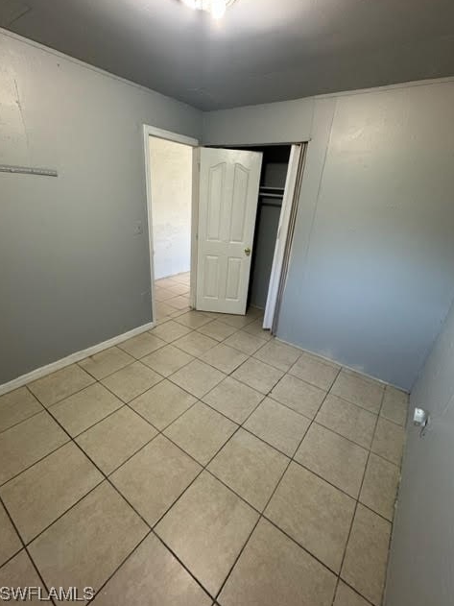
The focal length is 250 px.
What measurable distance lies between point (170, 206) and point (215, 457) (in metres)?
4.05

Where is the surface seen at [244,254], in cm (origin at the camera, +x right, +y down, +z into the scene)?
(22, -62, 312)

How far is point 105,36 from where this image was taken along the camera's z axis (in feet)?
4.79

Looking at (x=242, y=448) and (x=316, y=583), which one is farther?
(x=242, y=448)

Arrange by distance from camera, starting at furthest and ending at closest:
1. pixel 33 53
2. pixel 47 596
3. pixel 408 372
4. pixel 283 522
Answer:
pixel 408 372
pixel 33 53
pixel 283 522
pixel 47 596

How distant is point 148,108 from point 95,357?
93.0 inches

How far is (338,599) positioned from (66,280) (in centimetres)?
250

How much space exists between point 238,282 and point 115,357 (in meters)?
1.73

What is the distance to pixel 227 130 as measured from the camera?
2.63m

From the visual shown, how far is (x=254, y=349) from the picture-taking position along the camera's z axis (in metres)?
2.67

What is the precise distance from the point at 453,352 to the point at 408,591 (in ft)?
3.38

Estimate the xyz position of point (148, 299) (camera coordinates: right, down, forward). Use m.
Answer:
(-0.91, -0.04, 2.81)

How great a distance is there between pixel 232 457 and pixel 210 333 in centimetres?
152

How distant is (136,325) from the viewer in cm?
277

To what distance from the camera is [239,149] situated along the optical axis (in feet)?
9.34

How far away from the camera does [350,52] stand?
1462mm

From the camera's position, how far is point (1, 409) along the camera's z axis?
1725 millimetres

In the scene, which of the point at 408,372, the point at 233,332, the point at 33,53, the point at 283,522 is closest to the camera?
the point at 283,522

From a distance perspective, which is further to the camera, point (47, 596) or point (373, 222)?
point (373, 222)

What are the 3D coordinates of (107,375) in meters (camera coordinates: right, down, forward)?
(-1.05, 0.63, 2.14)

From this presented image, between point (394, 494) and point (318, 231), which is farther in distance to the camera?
point (318, 231)

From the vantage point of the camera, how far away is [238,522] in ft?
4.02

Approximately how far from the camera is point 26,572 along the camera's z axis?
1.01 metres
